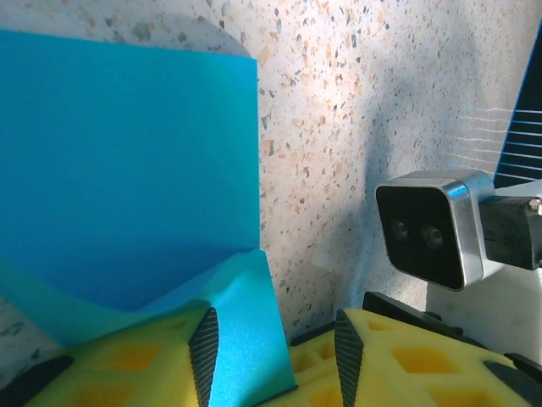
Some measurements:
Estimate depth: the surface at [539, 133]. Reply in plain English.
Along the camera's viewing axis, the surface at [539, 133] is 540 millimeters out.
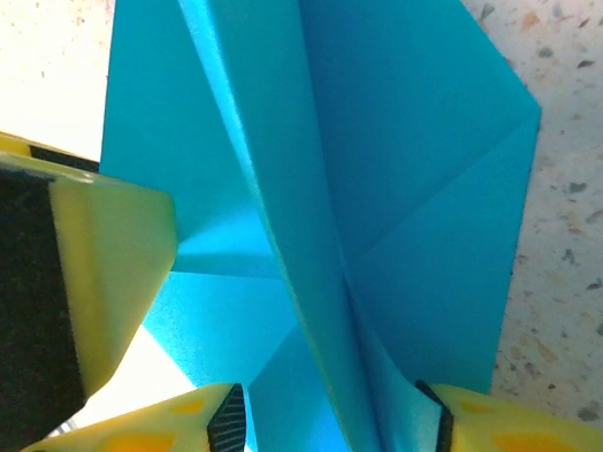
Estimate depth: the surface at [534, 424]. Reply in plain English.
Along the camera's viewing axis, the surface at [534, 424] is 67 millimeters out.
